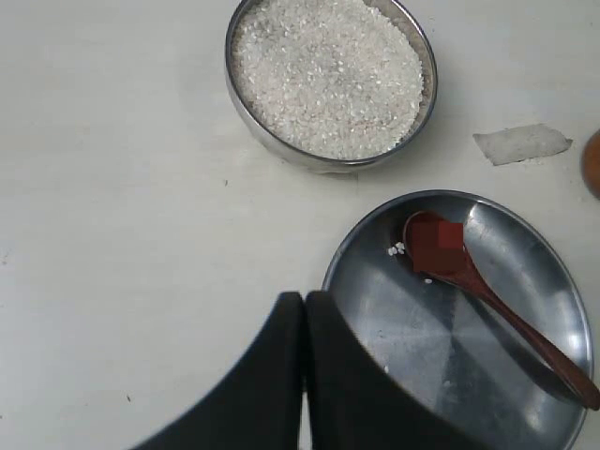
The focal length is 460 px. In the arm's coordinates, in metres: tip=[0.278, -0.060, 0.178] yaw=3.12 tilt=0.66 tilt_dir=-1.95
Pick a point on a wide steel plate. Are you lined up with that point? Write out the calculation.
Wide steel plate: pixel (422, 347)
Where the gripper would land if lowered straight down: (224, 324)
Error right in the image ≈ 0.134 m
Error up in the image ≈ -0.015 m
Image right, in the arm's axes = (cos(yaw), sin(yaw)) = (cos(3.12), sin(3.12)) = (-1.000, 0.022)
Image up, in the arm's axes = (-sin(yaw), cos(yaw)) = (-0.022, -1.000)
Move = error right · image right + error up · image up = 0.134 · (-1.000, 0.022) + (-0.015) · (-0.022, -1.000) = (-0.134, 0.018) m
Target = tip + move = (0.278, -0.060) + (-0.134, 0.018) = (0.144, -0.042) m
Distance to move = √((-0.134)² + 0.018²) = 0.135 m
Lined up (within 0.02 m)? 0.135 ≥ 0.02, so no
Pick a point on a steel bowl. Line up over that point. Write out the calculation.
Steel bowl: pixel (330, 82)
Where the gripper would land if lowered straight down: (224, 324)
Error right in the image ≈ 0.055 m
Error up in the image ≈ 0.148 m
Image right, in the arm's axes = (cos(yaw), sin(yaw)) = (cos(3.12), sin(3.12)) = (-1.000, 0.022)
Image up, in the arm's axes = (-sin(yaw), cos(yaw)) = (-0.022, -1.000)
Move = error right · image right + error up · image up = 0.055 · (-1.000, 0.022) + 0.148 · (-0.022, -1.000) = (-0.058, -0.147) m
Target = tip + move = (0.278, -0.060) + (-0.058, -0.147) = (0.220, -0.207) m
Distance to move = √((-0.058)² + (-0.147)²) = 0.158 m
Lined up to begin with (within 0.02 m)? 0.158 ≥ 0.02, so no
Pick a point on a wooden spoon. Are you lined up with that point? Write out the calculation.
Wooden spoon: pixel (497, 304)
Where the gripper would land if lowered straight down: (224, 324)
Error right in the image ≈ 0.184 m
Error up in the image ≈ 0.014 m
Image right, in the arm's axes = (cos(yaw), sin(yaw)) = (cos(3.12), sin(3.12)) = (-1.000, 0.022)
Image up, in the arm's axes = (-sin(yaw), cos(yaw)) = (-0.022, -1.000)
Move = error right · image right + error up · image up = 0.184 · (-1.000, 0.022) + 0.014 · (-0.022, -1.000) = (-0.184, -0.010) m
Target = tip + move = (0.278, -0.060) + (-0.184, -0.010) = (0.094, -0.070) m
Distance to move = √((-0.184)² + (-0.010)²) = 0.184 m
Lined up (within 0.02 m)? 0.184 ≥ 0.02, so no
